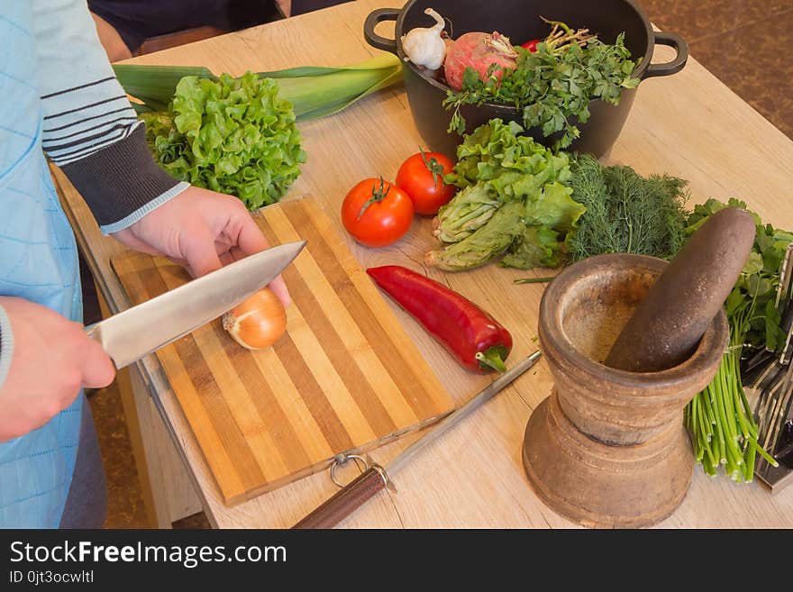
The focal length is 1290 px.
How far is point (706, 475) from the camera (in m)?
1.171
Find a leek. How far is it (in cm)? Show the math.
Location: (291, 83)
Edges: (121, 83), (399, 80)
Apparent size = √((399 - 121)² + (83 - 80)²) = 278 px
Physical size ≈ 32.0 cm
Depth = focal length × physical size / apparent size = 1290 × 32.0 / 278 = 148.5 cm
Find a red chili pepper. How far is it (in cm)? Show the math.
Location: (447, 317)
Edges: (378, 267), (505, 366)
Apparent size = √((505 - 378)² + (366 - 267)²) = 161 px
Physical size ≈ 15.7 cm
Depth = focal length × physical size / apparent size = 1290 × 15.7 / 161 = 125.8 cm
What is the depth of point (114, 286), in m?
1.330
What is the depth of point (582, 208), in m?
1.265
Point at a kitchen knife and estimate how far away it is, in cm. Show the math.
Location: (188, 305)
Edges: (104, 347), (304, 244)
Apparent size = √((304 - 104)² + (347 - 244)²) = 225 px
Physical size ≈ 20.6 cm
Depth = focal length × physical size / apparent size = 1290 × 20.6 / 225 = 118.1 cm
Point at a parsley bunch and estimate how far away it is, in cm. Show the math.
Location: (551, 83)
Edges: (447, 108), (636, 63)
Apparent size = √((636 - 447)² + (108 - 63)²) = 194 px
Physical size ≈ 19.5 cm
Depth = focal length × physical size / apparent size = 1290 × 19.5 / 194 = 129.7 cm
